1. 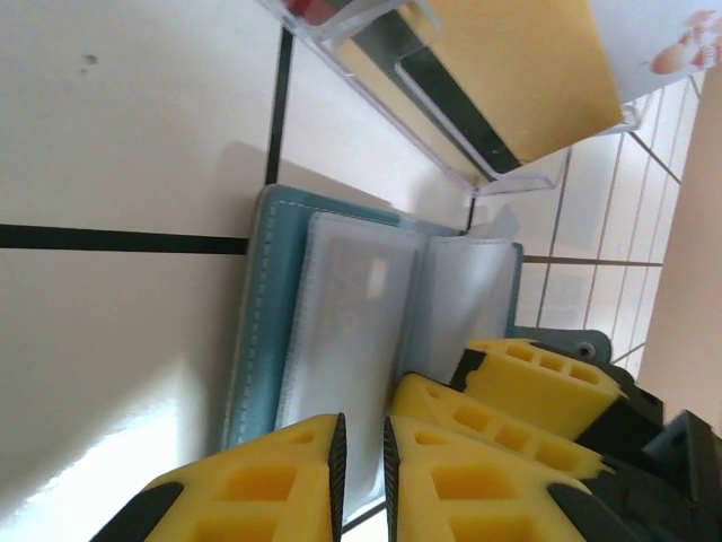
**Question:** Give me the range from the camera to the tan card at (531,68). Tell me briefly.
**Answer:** Roughly 12.1 cm.

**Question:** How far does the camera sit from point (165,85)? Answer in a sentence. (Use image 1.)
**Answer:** It's roughly 8.7 cm from the lens.

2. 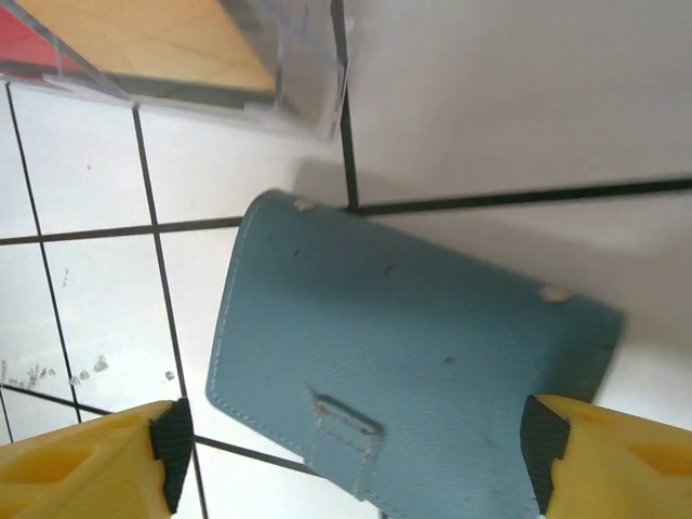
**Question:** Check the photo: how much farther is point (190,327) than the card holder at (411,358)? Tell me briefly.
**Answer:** 7.7 cm farther.

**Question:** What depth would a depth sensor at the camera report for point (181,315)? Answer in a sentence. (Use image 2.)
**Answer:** The camera is 18.9 cm from point (181,315).

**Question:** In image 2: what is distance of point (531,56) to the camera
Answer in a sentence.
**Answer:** It's 10.6 cm away.

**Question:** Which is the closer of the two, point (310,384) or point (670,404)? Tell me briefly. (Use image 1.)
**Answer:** Should be point (310,384).

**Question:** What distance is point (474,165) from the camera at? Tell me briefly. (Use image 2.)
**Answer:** Approximately 11.7 cm.

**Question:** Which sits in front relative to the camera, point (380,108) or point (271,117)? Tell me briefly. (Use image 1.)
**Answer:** Should be point (271,117).

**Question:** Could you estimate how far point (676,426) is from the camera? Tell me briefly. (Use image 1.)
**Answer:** Estimated at 14.2 cm.

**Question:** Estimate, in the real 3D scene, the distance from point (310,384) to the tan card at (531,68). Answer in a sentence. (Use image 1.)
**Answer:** That's roughly 10.3 cm.

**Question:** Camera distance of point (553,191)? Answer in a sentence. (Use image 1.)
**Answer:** It's about 24.4 cm away.

